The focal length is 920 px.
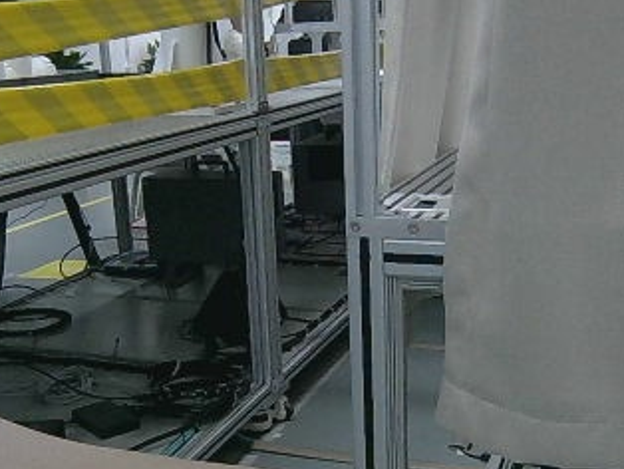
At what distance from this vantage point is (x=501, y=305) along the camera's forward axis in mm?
854

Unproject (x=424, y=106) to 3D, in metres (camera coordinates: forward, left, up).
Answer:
(1.118, -0.134, 0.152)

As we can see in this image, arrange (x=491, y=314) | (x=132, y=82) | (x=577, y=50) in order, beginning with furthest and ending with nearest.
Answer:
1. (x=132, y=82)
2. (x=491, y=314)
3. (x=577, y=50)

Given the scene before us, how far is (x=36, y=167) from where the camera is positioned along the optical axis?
1.409m

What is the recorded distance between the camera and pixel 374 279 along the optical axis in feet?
3.006

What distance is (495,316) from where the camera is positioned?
33.76 inches

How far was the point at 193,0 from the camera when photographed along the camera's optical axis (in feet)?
6.260

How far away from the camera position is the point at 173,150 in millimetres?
1761

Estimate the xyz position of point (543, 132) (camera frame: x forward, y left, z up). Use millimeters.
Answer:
(815, -202, 89)

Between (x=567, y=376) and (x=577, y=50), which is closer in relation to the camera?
(x=577, y=50)

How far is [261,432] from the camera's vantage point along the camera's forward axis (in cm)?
223.1

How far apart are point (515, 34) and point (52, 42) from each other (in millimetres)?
925

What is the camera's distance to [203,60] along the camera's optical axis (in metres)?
2.071

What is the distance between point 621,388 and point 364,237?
282mm

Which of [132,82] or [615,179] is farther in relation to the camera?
[132,82]

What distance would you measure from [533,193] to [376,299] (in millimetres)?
190

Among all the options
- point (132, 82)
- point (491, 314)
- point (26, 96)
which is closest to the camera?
point (491, 314)

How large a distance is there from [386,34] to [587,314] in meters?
0.400

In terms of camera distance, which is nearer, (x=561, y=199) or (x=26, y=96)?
(x=561, y=199)

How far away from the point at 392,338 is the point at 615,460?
0.803 ft

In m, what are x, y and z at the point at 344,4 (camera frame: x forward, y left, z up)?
(0.869, -0.030, 0.209)

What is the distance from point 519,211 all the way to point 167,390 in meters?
1.579

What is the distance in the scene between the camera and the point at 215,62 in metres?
2.115
